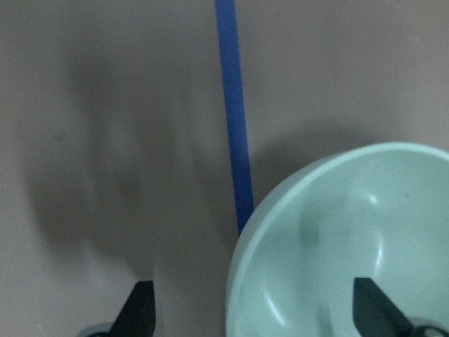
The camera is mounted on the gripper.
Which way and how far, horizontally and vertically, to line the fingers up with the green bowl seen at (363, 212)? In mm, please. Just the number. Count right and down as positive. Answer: [+61, -33]
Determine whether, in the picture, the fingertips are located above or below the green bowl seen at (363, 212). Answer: below
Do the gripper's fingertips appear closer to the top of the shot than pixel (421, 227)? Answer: no
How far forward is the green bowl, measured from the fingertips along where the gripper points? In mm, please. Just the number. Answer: 18
